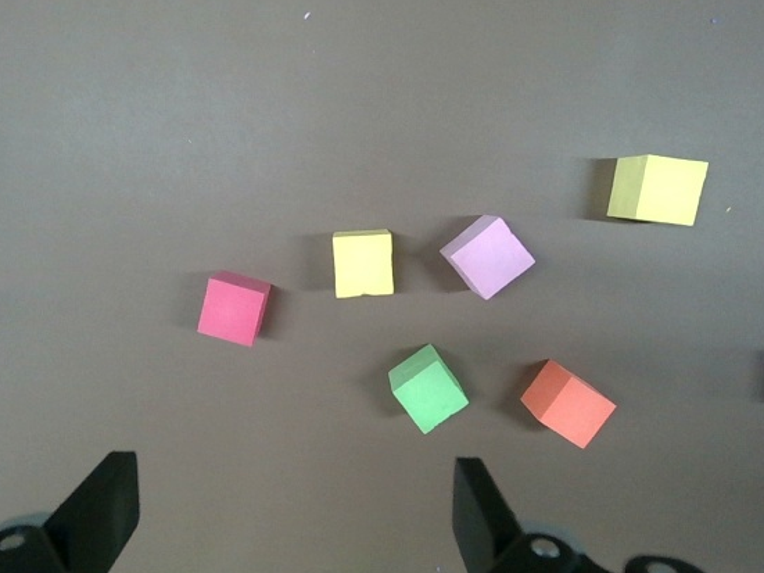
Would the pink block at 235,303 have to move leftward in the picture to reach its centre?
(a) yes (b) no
(b) no
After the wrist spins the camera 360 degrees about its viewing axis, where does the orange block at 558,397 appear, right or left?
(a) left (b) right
(b) right
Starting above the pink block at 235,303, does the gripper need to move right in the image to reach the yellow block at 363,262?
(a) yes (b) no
(a) yes
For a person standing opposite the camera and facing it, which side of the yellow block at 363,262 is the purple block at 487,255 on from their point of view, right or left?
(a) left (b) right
(a) left
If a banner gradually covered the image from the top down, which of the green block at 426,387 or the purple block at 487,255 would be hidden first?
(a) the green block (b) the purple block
(b) the purple block
